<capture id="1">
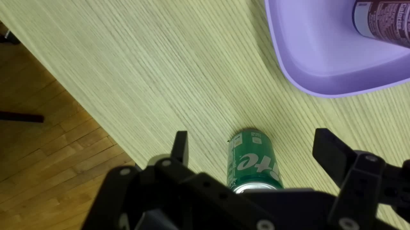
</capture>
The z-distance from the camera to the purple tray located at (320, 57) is 25.8 cm.
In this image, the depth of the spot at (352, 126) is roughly 29.1 cm.
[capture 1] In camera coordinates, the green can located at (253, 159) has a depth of 23.7 cm.
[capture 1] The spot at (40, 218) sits 153.9 cm from the camera.
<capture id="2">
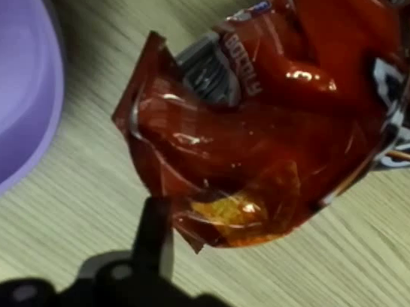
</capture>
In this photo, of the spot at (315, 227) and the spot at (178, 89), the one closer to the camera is the spot at (178, 89).
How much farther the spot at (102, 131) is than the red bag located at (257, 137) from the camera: 6.7 cm.
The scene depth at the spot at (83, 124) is 23.6 cm.
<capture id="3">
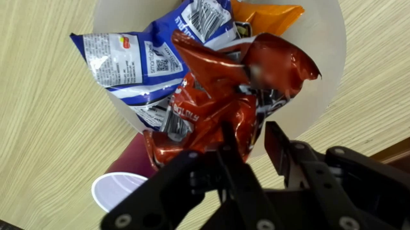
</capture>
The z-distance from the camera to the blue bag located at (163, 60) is 19.4 cm.
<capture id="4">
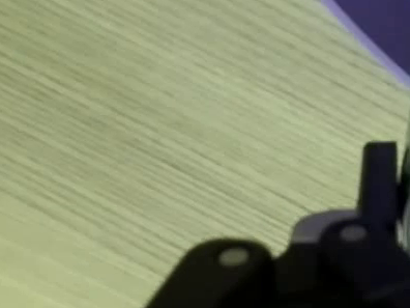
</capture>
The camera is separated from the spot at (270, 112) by 29.0 cm.
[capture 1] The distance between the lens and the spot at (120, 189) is 9.4 cm.
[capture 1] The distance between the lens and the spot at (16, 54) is 106.5 cm.
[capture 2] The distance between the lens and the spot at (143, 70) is 16.4 cm.
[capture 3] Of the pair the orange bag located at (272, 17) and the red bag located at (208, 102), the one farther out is the orange bag.
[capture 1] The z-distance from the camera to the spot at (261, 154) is 24.8 cm.
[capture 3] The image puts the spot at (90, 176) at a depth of 43.4 cm.
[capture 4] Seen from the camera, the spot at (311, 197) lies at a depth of 30.3 cm.
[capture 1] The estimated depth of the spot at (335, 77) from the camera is 26.3 cm.
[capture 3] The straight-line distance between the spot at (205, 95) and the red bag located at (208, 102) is 0.5 cm.
